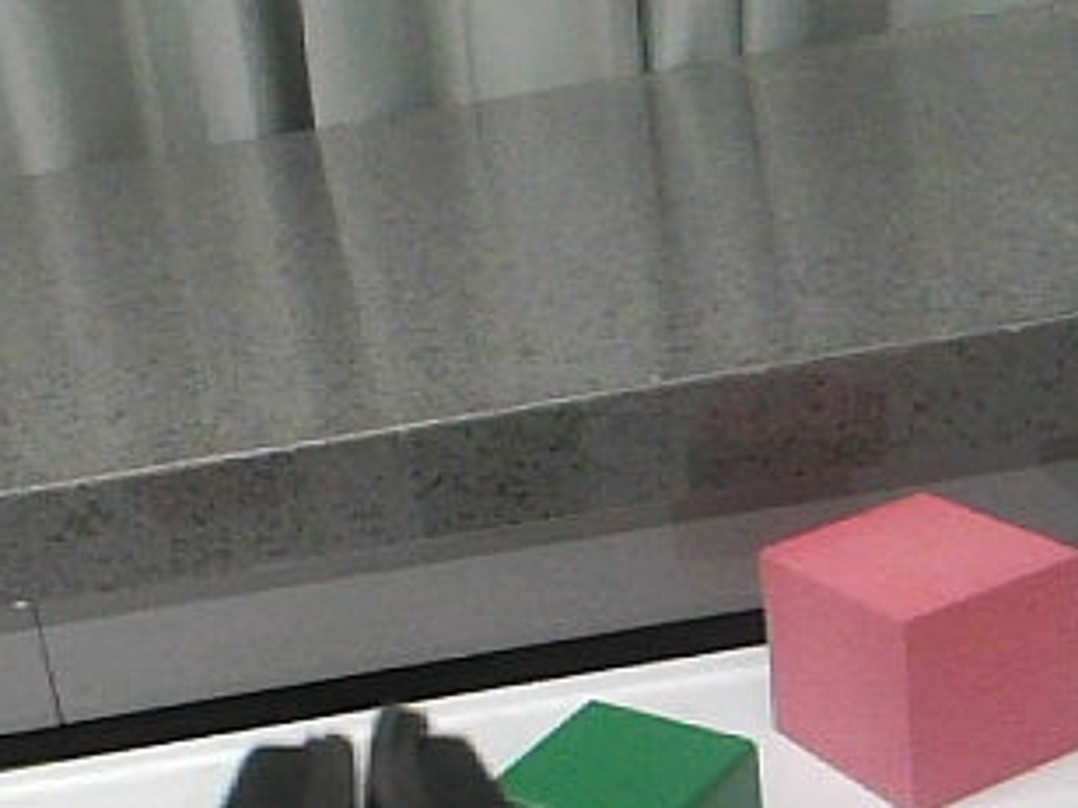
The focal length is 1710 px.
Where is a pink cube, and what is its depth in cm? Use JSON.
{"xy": [925, 620], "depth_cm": 44.6}
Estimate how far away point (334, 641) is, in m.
0.567
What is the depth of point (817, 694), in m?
0.490
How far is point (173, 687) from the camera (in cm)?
57.2
